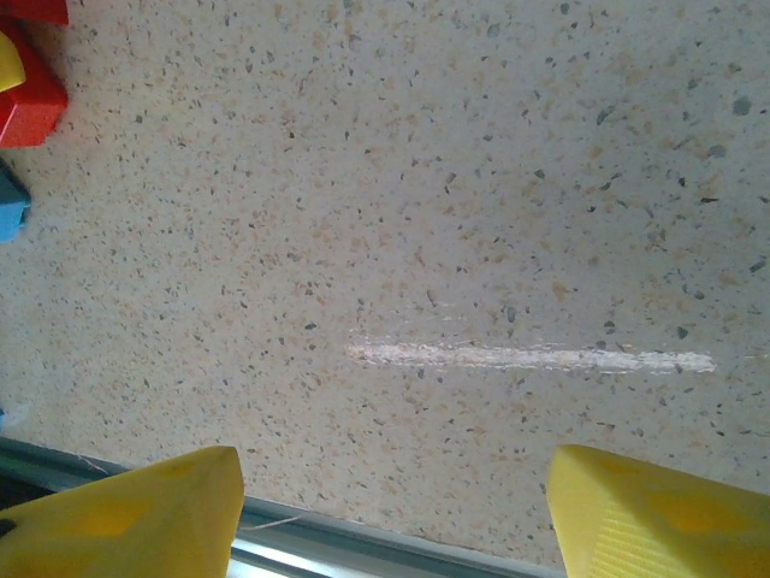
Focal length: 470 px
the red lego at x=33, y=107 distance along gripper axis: 14.0 centimeters
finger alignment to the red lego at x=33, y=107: left by 15.0 centimeters, up by 5.6 centimeters
